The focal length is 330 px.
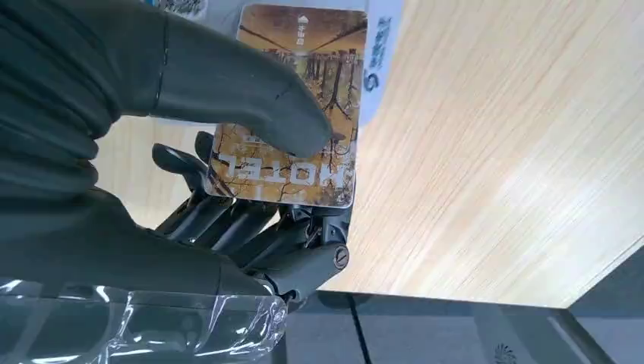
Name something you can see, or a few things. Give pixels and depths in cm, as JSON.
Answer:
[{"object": "card", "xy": [343, 106], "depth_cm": 12.3}]

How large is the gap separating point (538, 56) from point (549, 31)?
0.015 meters

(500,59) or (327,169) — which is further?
(500,59)

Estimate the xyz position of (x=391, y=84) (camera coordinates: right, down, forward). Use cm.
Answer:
(4.3, -6.3, 20.5)

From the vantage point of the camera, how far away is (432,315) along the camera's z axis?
1.990m

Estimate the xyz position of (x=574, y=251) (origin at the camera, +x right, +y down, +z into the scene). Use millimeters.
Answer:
(275, 72, 354)

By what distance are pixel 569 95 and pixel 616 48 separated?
3.7 centimetres

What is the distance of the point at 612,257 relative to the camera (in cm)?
37.7

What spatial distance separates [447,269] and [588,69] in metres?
0.206

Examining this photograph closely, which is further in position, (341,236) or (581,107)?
(581,107)

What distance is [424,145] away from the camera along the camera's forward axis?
0.237m

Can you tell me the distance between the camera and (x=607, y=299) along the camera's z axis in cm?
217.8

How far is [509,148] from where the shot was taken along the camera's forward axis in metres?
0.253

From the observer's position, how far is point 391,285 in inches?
12.96

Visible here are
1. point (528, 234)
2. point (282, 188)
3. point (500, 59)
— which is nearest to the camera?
point (282, 188)

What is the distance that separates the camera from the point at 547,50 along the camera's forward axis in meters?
0.211

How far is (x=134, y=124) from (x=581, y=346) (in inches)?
74.81

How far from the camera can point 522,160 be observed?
263 mm
